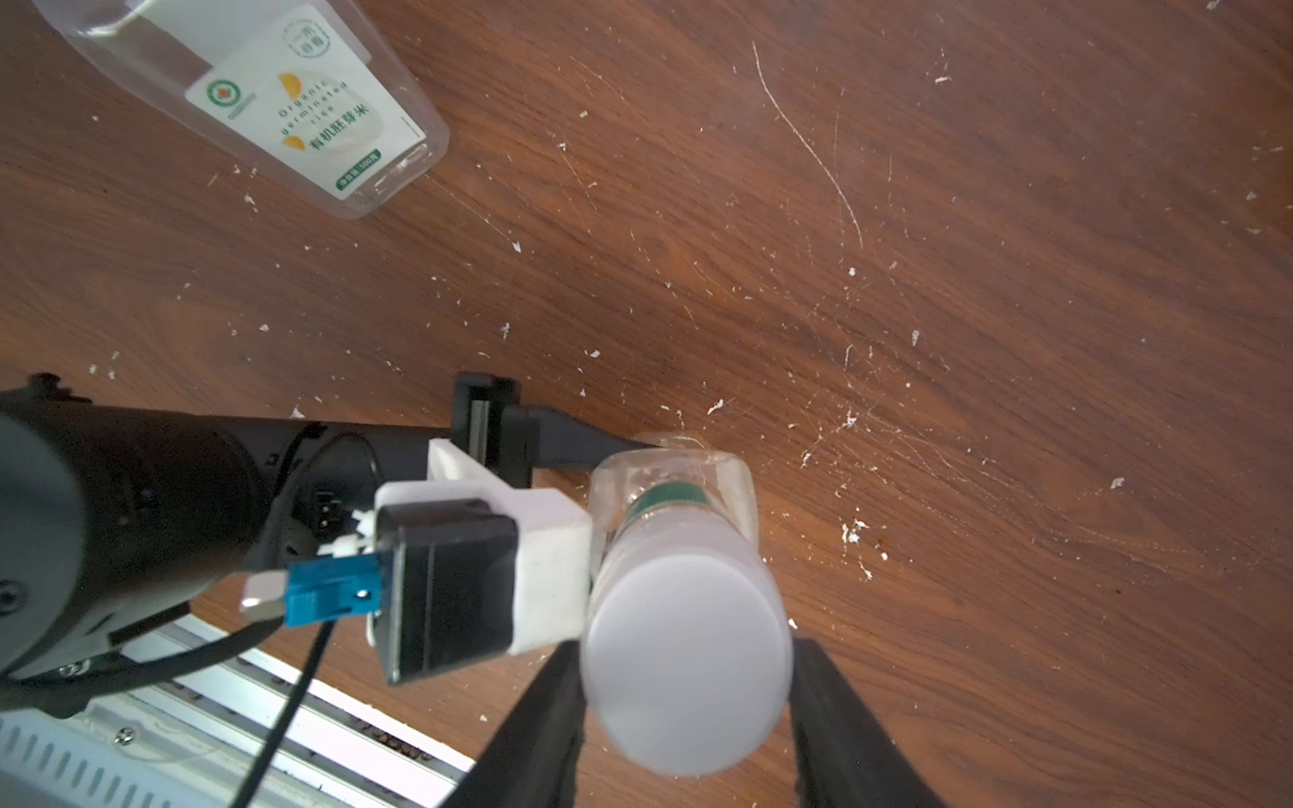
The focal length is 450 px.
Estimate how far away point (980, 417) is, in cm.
30.7
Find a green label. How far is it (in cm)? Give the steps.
Position in the image: (366, 163)
Edge pixels: (336, 186), (379, 152)
Size in the image = √((379 - 336)² + (186 - 152)²) = 55 px
Actual size ≈ 3.0 cm
Distance from the camera = focal length × actual size / size in the image = 450 × 3.0 / 55 = 24.5 cm
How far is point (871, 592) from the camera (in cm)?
30.1
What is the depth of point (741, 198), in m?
0.302
